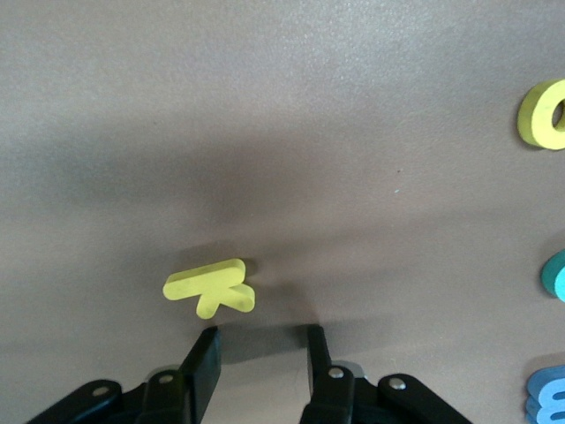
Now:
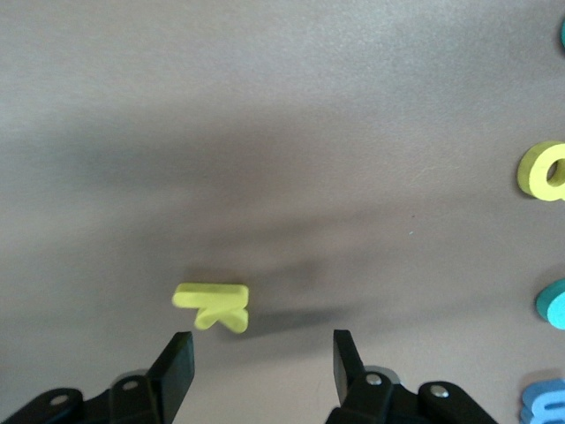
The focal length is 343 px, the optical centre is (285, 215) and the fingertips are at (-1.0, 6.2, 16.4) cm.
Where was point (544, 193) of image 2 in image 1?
[549, 140]
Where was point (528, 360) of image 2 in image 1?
[534, 344]
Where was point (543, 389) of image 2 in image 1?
[551, 377]
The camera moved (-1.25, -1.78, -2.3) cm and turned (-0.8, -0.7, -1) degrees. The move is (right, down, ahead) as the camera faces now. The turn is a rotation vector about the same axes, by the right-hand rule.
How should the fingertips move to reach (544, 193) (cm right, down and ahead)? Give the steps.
In image 1: (549, 140)
Lens distortion: small
With the camera's turn undone = (549, 140) rotated by (0.8, 0.7, 1) degrees = (558, 139)
Shift in y = 139 − 193 = -54 px
Pixels from centre = 139 − 215 = -76 px
Depth = (focal length × move down − pixels from centre × move ahead) ÷ shift = (343 × (-1.78) − (-76) × (-2.3)) ÷ (-54) = (-610.54 − 174.8) ÷ (-54) = -785.34 ÷ (-54) = 14.5 cm
Right of the camera ≈ 11.1 cm
Down from the camera ≈ -1.0 cm
Offset = (right, down, depth) − fingertips = (11.1, -1.0, 14.5) − (-1.0, 6.2, 16.4) = (12.1, -7.2, -1.9) cm
Would closing now pinch that exact spot? no
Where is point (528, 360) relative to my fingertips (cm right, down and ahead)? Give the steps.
In image 1: (534, 344)
Lens distortion: small
With the camera's turn undone = (534, 344) rotated by (0.8, 0.7, 1) degrees = (537, 344)
Shift in y = 344 − 360 = -16 px
Pixels from centre = 344 − 215 = 129 px
Depth = (focal length × move down − pixels from centre × move ahead) ÷ shift = (343 × (-1.78) − 129 × (-2.3)) ÷ (-16) = (-610.54 − (-296.7)) ÷ (-16) = -313.84 ÷ (-16) = 19.6 cm
Right of the camera ≈ 14.0 cm
Down from the camera ≈ 8.4 cm
Offset = (right, down, depth) − fingertips = (14.0, 8.4, 19.6) − (-1.0, 6.2, 16.4) = (15.0, 2.2, 3.2) cm
Would closing now pinch that exact spot? no
